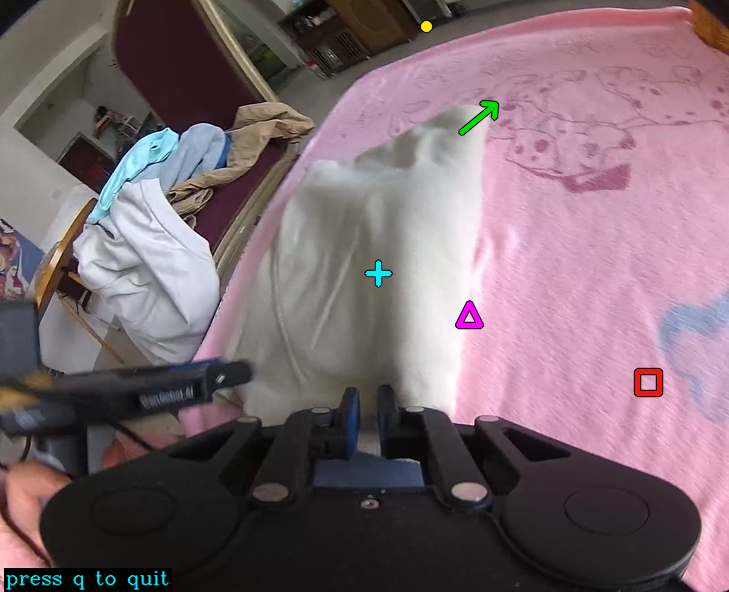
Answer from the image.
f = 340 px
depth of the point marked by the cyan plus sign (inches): 7.2
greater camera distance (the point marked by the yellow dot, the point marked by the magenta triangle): point marked by the yellow dot
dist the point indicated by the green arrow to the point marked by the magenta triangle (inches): 8.7
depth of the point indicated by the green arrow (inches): 10.2
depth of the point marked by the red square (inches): 4.4
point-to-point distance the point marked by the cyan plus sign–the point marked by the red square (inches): 5.8
